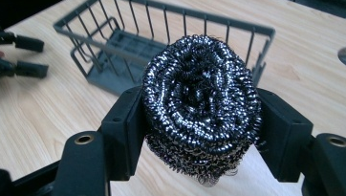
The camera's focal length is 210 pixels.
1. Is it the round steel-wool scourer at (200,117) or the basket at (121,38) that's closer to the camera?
round steel-wool scourer
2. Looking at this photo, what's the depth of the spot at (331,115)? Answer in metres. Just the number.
0.247
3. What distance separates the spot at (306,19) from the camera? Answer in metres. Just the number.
0.356
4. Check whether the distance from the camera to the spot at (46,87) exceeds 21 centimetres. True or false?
True
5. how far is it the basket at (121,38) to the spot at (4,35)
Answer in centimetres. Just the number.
19.1
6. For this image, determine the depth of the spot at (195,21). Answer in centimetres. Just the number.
38.6
